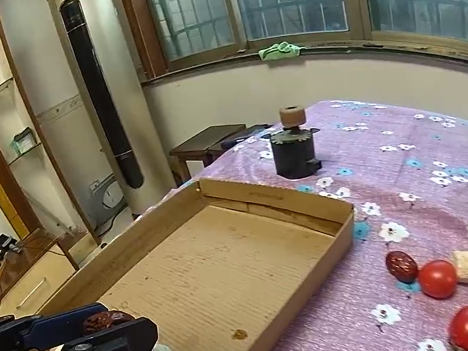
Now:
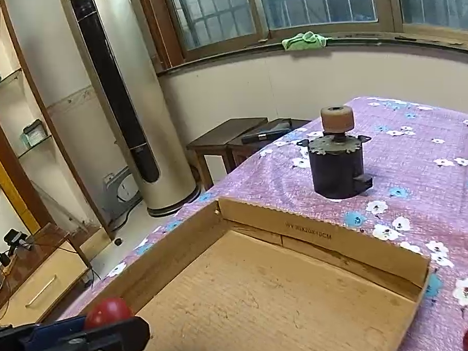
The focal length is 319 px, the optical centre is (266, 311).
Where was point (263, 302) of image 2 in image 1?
[232, 247]
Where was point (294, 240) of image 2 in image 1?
[257, 205]
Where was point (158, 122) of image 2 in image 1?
[142, 130]
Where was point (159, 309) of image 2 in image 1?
[152, 260]
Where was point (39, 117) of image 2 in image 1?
[29, 125]
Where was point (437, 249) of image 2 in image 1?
[371, 207]
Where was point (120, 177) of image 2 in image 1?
[105, 184]
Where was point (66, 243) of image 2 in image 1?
[55, 246]
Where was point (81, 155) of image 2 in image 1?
[68, 163]
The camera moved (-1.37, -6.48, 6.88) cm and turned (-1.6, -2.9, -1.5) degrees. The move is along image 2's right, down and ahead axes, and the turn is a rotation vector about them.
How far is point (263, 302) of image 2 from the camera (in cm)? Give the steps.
Same point in image 1: (232, 247)
Lens distortion: small
Without the rotation = (232, 247) rotated by (1.6, 2.9, 1.5) degrees = (250, 237)
Disparity in y = 237 - 302 = -65 px
Pixels from centre = 237 - 311 = -74 px
Depth = (focal length * move down - pixels from centre * move ahead) / disparity = (319 * (-6.48) - (-74) * 6.88) / (-65) = (-2067.12 - (-509.12)) / (-65) = -1558 / (-65) = 24.0 cm
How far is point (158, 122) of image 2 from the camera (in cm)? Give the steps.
Same point in image 1: (142, 130)
Lens distortion: too large to triangulate
Depth ~ 152.0 cm
